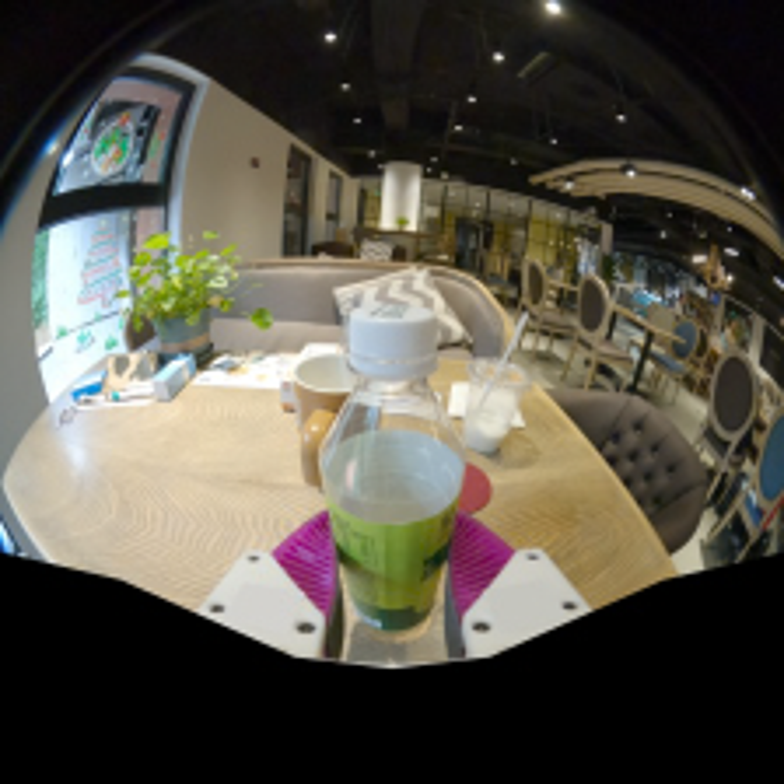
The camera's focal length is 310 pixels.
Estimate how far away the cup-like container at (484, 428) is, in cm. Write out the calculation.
Real span ≈ 5.9 cm
Opposite edges: (469, 405), (515, 410)
Apparent span = √((515 - 469)² + (410 - 405)²) = 46 px
Depth = focal length × real span / apparent span = 310 × 5.9 / 46 = 39.8 cm
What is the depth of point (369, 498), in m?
0.091
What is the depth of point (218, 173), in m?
1.539
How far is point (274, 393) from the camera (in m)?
0.490
